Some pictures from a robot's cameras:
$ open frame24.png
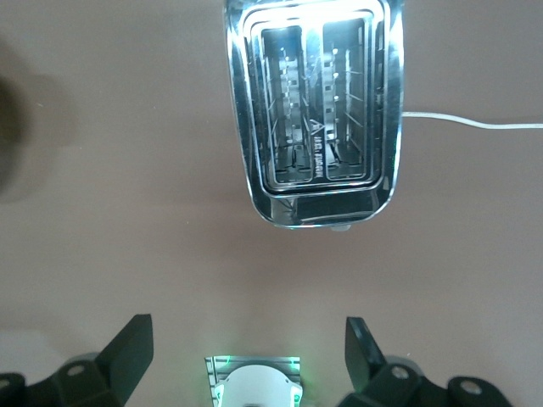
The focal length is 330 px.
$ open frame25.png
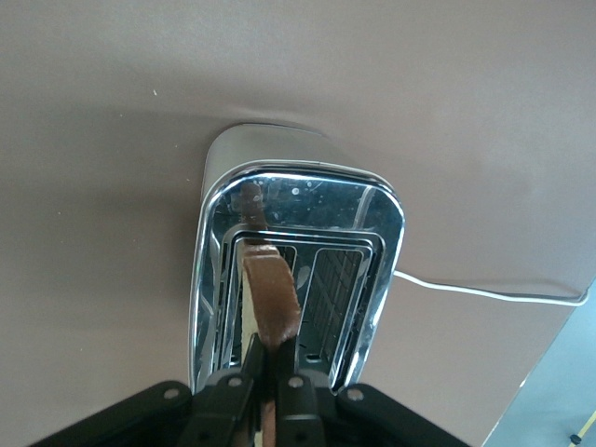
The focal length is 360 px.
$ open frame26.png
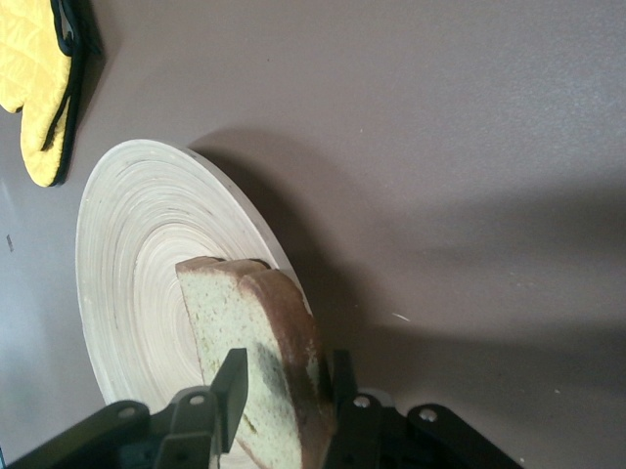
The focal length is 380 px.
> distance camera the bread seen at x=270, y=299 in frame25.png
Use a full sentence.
The camera is separated from the bread seen at x=270, y=299 in frame25.png by 15 cm.
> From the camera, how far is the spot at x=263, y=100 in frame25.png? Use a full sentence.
The range from the camera to the spot at x=263, y=100 in frame25.png is 39 cm.
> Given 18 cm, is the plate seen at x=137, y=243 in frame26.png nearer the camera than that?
No.
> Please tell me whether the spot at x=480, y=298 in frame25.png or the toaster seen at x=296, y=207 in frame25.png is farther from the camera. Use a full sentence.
Between the spot at x=480, y=298 in frame25.png and the toaster seen at x=296, y=207 in frame25.png, the greater distance from the camera belongs to the spot at x=480, y=298 in frame25.png.
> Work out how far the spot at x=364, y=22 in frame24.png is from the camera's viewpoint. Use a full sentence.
The distance from the camera to the spot at x=364, y=22 in frame24.png comes out to 27 cm.
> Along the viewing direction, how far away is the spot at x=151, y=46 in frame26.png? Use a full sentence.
The camera sees the spot at x=151, y=46 in frame26.png at a depth of 29 cm.
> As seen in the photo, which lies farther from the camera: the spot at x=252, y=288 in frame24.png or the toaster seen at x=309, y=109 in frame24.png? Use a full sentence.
Between the spot at x=252, y=288 in frame24.png and the toaster seen at x=309, y=109 in frame24.png, the object deeper in the scene is the spot at x=252, y=288 in frame24.png.
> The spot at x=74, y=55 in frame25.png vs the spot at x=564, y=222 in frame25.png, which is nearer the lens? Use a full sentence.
Between the spot at x=74, y=55 in frame25.png and the spot at x=564, y=222 in frame25.png, the one closer to the camera is the spot at x=74, y=55 in frame25.png.
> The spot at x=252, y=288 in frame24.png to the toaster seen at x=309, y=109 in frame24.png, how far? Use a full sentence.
Taking depth into account, the spot at x=252, y=288 in frame24.png and the toaster seen at x=309, y=109 in frame24.png are 40 cm apart.
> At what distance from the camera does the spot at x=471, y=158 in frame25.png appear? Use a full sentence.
Measured from the camera, the spot at x=471, y=158 in frame25.png is 47 cm away.
